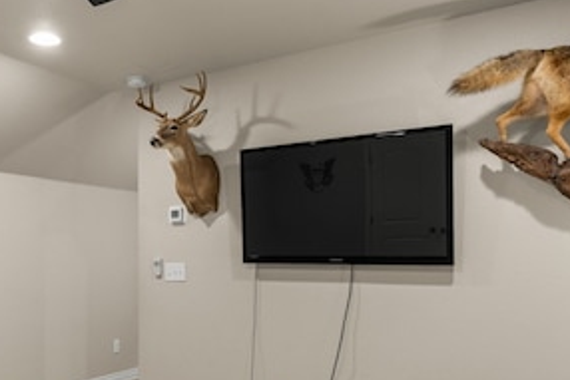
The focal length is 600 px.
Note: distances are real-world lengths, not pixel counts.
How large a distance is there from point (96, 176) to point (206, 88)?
1689mm

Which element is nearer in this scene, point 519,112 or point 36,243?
point 519,112

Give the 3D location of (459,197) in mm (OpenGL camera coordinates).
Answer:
(875, -57, -3402)

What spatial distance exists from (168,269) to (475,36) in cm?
231

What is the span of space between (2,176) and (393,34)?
9.70ft

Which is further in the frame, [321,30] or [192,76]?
[192,76]

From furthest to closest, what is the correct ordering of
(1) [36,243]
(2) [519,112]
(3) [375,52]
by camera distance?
(1) [36,243], (3) [375,52], (2) [519,112]

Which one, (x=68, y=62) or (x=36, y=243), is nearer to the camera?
(x=68, y=62)

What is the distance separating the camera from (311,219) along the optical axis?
3.64 m

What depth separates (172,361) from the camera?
13.4ft

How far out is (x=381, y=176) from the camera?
3.48m

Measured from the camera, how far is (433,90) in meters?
3.49

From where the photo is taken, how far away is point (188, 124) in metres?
3.78

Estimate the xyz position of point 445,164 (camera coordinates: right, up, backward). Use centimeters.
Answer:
(79, 12, -334)

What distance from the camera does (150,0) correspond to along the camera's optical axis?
297cm

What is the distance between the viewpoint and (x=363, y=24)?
3.46m

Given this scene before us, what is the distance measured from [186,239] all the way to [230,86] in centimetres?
106

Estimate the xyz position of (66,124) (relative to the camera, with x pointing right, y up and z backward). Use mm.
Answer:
(-1678, 512, -4466)

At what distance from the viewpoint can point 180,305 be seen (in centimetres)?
408

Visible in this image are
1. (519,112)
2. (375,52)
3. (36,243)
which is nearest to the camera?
(519,112)

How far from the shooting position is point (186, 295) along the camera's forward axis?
13.3 ft

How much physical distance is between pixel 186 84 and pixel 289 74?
0.78 m

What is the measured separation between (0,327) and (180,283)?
4.96ft
